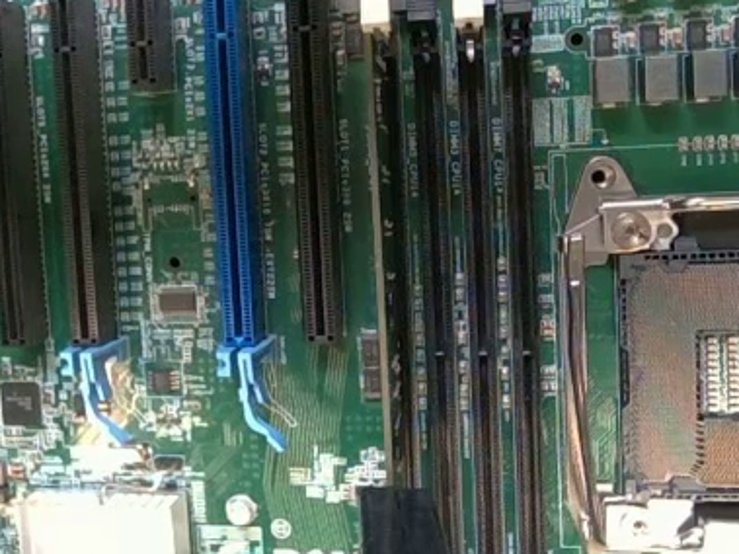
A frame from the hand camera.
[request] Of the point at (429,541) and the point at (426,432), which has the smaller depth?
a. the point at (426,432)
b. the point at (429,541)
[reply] b
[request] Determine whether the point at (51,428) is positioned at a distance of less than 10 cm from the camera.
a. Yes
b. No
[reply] b
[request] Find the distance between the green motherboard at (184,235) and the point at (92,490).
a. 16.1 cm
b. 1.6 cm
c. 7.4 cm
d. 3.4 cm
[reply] c
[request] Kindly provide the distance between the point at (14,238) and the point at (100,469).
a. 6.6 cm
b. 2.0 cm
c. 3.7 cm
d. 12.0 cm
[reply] a
